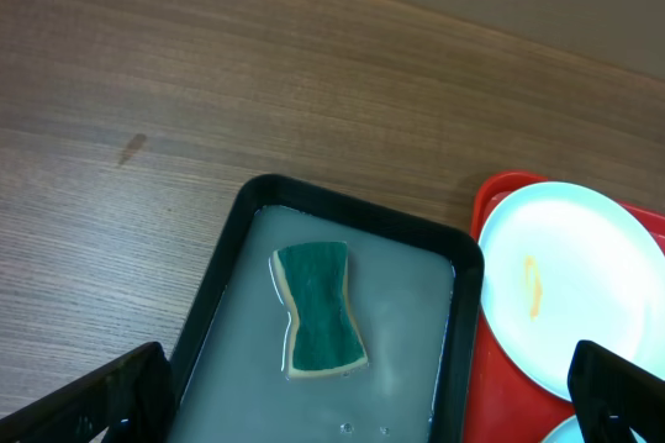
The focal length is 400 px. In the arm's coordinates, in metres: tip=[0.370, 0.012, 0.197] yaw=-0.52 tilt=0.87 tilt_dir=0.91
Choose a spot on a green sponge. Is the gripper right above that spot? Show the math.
Green sponge: at (325, 351)
Spot straight below the gripper: (318, 382)
Gap right in the image ≈ 0.002 m
Gap up in the image ≈ 0.019 m
Image right, in the arm's axes = (cos(yaw), sin(yaw)) = (cos(-0.52), sin(-0.52)) = (0.868, -0.497)
Image up, in the arm's axes = (-sin(yaw), cos(yaw)) = (0.497, 0.868)
Move = gap right * image right + gap up * image up = 0.002 * (0.868, -0.497) + 0.019 * (0.497, 0.868) = (0.011, 0.015) m
New position = tip + move = (0.370, 0.012) + (0.011, 0.015) = (0.381, 0.027) m
Distance to move = sqrt(0.011^2 + 0.015^2) = 0.019 m
Lined up (within 0.02 m)? 0.019 < 0.02, so yes
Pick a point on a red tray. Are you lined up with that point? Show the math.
Red tray: at (513, 411)
Spot straight below the gripper: (318, 382)
Gap right in the image ≈ 0.149 m
Gap up in the image ≈ -0.018 m
Image right, in the arm's axes = (cos(yaw), sin(yaw)) = (cos(-0.52), sin(-0.52)) = (0.868, -0.497)
Image up, in the arm's axes = (-sin(yaw), cos(yaw)) = (0.497, 0.868)
Move = gap right * image right + gap up * image up = 0.149 * (0.868, -0.497) + (-0.018) * (0.497, 0.868) = (0.120, -0.090) m
New position = tip + move = (0.370, 0.012) + (0.120, -0.090) = (0.490, -0.078) m
Distance to move = sqrt(0.120^2 + (-0.090)^2) = 0.150 m
Lined up (within 0.02 m)? 0.150 >= 0.02, so no
